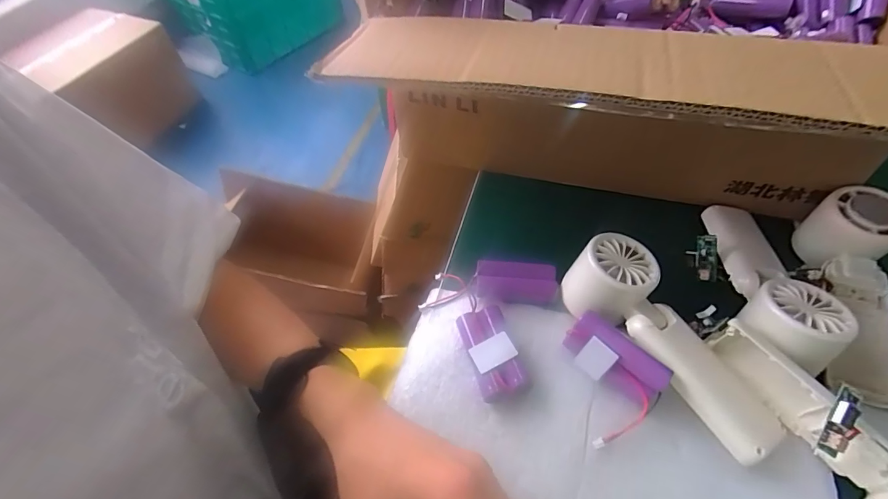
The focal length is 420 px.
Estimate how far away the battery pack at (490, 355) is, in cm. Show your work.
Edges: (477, 310), (507, 395)
Physical size ≈ 6.6 cm
Size in pixels = √((507 - 477)² + (395 - 310)²) = 90 px
Distance from the camera = focal length × physical size / size in pixels = 420 × 6.6 / 90 = 30.8 cm
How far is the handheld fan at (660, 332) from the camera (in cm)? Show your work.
Edges: (578, 254), (784, 436)
Physical size ≈ 19.1 cm
Size in pixels = √((784 - 578)² + (436 - 254)²) = 275 px
Distance from the camera = focal length × physical size / size in pixels = 420 × 19.1 / 275 = 29.2 cm
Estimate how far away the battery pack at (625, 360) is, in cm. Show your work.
Edges: (573, 324), (666, 388)
Physical size ≈ 7.7 cm
Size in pixels = √((666 - 573)² + (388 - 324)²) = 113 px
Distance from the camera = focal length × physical size / size in pixels = 420 × 7.7 / 113 = 28.6 cm
